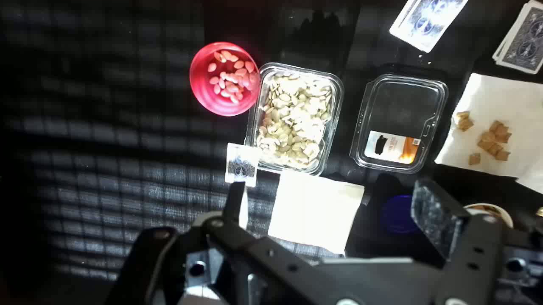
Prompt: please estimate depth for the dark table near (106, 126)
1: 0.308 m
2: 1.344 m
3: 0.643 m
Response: 3: 0.643 m

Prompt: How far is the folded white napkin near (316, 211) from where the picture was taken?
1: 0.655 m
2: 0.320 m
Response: 1: 0.655 m

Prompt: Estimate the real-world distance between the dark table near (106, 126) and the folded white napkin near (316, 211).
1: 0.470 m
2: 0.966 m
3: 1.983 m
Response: 1: 0.470 m

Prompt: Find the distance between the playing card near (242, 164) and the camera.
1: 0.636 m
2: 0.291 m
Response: 1: 0.636 m

